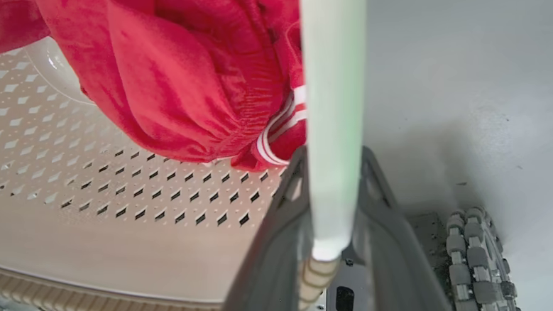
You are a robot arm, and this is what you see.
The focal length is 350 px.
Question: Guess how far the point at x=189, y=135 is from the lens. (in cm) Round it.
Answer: Looks like 20 centimeters.

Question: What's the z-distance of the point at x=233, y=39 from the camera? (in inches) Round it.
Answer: 7 inches from the camera.

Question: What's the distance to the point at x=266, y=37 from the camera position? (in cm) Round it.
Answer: Somewhere near 19 centimeters.

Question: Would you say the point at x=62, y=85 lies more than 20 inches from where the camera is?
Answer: No

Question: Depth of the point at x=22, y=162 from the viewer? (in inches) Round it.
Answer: Looks like 9 inches.

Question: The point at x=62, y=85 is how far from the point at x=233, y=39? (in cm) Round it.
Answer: The distance is about 15 centimeters.

